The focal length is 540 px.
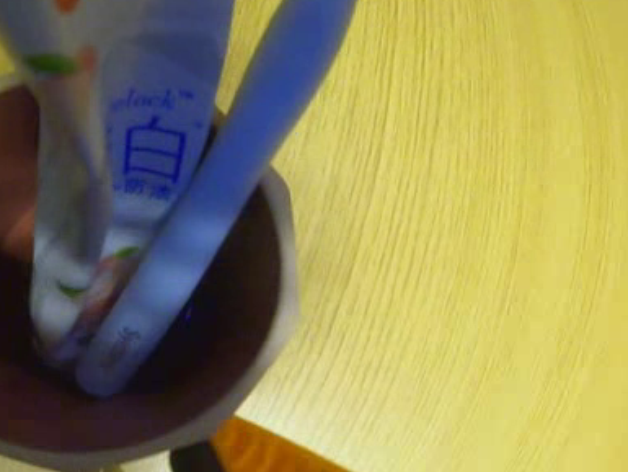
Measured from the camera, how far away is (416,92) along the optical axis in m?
0.232

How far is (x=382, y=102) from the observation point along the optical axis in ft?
0.737

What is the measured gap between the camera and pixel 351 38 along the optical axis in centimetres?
22.4

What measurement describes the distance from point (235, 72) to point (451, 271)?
132mm

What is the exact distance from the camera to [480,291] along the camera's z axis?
0.234 meters

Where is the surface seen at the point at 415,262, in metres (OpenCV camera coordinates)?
(0.044, 0.013, 0.221)

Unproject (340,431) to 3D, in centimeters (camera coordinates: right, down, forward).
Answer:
(1.8, 8.9, 20.5)

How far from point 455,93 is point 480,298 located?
0.339 feet

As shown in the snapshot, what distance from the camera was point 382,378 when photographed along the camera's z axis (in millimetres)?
212

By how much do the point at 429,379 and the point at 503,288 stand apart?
58 mm

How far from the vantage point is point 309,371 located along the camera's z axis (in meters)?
0.201

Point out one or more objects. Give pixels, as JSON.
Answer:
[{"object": "pale blue plastic toothbrush", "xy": [307, 25]}]

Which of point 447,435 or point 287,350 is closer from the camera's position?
point 287,350

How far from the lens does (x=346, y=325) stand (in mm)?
207

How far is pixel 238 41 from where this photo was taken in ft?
0.673

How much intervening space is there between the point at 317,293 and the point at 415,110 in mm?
101
